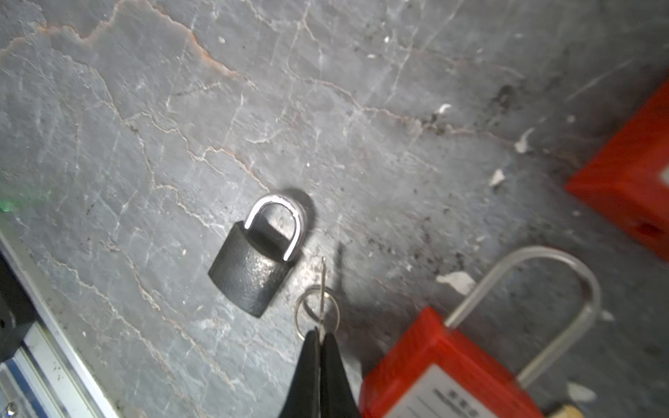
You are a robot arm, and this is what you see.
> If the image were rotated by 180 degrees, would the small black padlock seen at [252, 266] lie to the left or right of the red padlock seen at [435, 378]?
right
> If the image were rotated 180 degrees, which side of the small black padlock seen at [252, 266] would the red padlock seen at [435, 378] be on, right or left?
left
